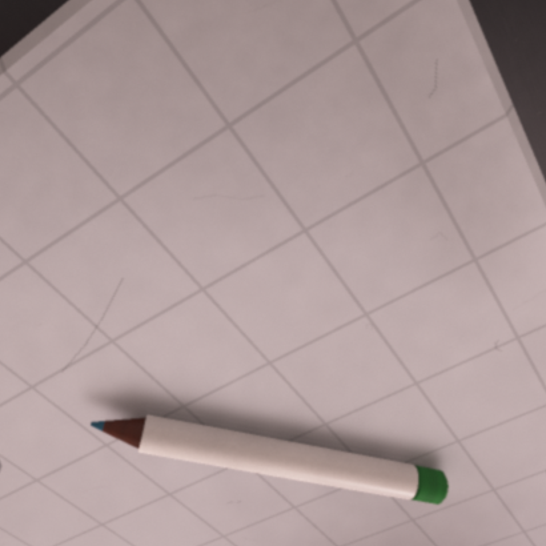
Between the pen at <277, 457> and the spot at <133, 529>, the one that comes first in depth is the pen at <277, 457>.
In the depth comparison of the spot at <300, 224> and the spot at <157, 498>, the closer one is the spot at <300, 224>.
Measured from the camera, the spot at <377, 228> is 114 millimetres away.
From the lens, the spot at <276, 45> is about 95 millimetres away.
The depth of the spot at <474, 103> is 100 millimetres.
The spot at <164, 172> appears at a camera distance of 107 millimetres.
